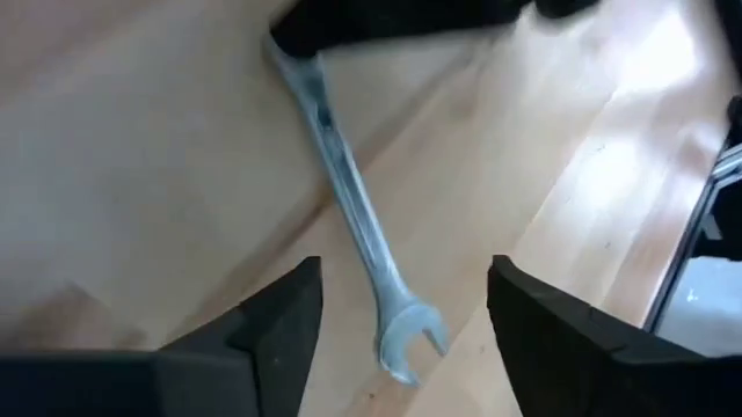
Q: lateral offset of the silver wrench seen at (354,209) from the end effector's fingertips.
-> Left: 18 mm
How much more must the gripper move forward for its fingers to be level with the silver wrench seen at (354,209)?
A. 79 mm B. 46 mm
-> B
